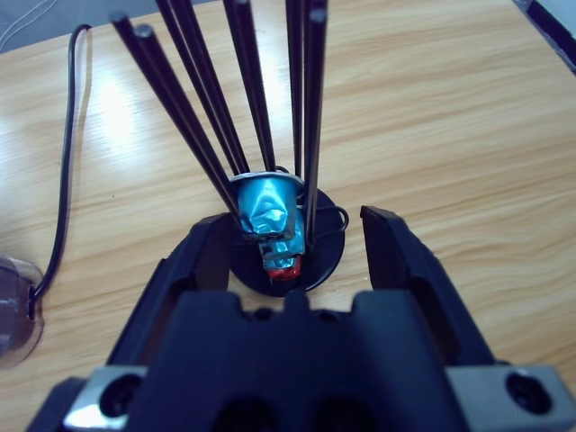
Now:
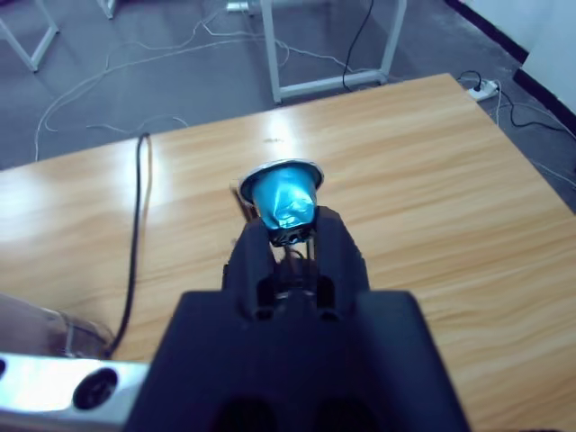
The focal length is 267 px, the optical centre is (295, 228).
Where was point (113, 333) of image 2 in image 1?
[43, 271]
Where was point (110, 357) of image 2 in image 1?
[39, 301]
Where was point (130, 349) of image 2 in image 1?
[64, 290]
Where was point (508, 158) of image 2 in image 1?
[548, 65]
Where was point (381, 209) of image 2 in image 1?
[391, 120]
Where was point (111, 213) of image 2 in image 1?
[38, 125]
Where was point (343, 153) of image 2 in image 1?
[344, 48]
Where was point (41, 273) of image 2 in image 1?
out of view
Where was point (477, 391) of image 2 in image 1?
[502, 339]
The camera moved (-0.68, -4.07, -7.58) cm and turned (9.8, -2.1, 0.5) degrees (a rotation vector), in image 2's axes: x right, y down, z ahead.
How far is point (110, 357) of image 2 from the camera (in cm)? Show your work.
In image 1: (39, 301)
Lens distortion: too large to triangulate
Depth by eye ≈ 29.7 cm
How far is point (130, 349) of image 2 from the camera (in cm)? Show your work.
In image 1: (64, 290)
Lens distortion: small
With the camera's turn undone = (64, 290) rotated by (-9.8, 2.1, -0.5) degrees = (69, 340)
Shift in x = 69 − 130 = -61 px
Pixels from centre = 69 − 295 = -226 px
Depth = (focal length × move right − pixels from centre × move ahead) ÷ shift = (267 × (-0.68) − (-226) × (-7.58)) ÷ (-61) = (-181.56 − 1713.08) ÷ (-61) = -1894.64 ÷ (-61) = 31.1 cm
